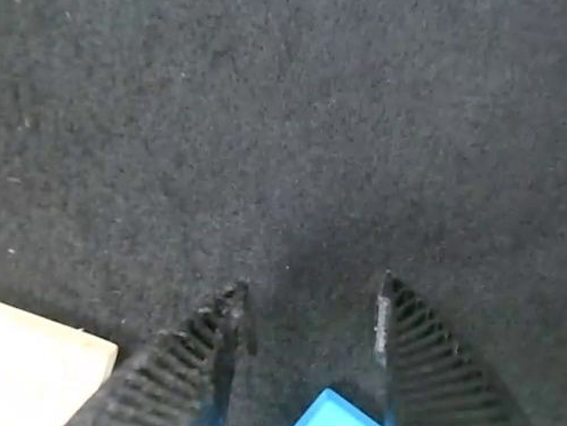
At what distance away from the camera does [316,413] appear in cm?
13.2

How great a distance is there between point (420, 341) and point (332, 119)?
57 mm

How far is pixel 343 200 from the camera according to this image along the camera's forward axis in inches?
5.12

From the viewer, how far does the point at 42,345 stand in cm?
13.8

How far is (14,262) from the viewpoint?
13.7cm

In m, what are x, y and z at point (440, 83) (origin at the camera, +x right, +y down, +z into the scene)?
(0.038, -0.031, 0.124)

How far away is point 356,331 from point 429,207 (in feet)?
0.124

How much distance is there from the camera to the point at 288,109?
12.7cm

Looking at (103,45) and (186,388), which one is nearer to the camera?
(186,388)

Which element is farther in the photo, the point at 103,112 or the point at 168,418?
the point at 103,112

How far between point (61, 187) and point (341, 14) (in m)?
0.081

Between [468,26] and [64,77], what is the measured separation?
9.7 cm

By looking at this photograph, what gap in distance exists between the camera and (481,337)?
13.3cm

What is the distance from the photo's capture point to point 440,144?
0.415 feet

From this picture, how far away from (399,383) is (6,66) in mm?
116

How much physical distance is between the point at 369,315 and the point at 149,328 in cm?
5.9

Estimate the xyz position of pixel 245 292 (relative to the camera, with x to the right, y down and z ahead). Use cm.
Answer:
(-0.9, 1.9, 12.2)

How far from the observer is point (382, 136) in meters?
0.127

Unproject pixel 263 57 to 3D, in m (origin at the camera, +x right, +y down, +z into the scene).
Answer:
(-0.005, -0.037, 0.126)

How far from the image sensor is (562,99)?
12.3 centimetres
